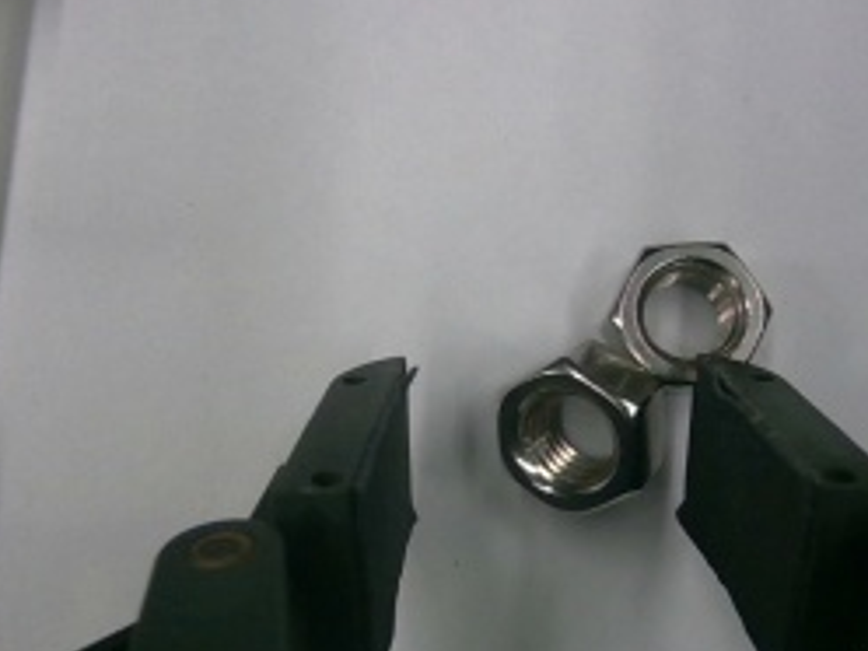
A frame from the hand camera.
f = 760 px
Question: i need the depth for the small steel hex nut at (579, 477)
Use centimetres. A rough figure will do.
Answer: 11 cm

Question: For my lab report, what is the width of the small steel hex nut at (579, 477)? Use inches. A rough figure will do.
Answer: 1 in

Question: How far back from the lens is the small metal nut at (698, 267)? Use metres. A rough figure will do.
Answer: 0.11 m

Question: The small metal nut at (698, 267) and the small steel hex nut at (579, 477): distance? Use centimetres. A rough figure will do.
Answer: 3 cm

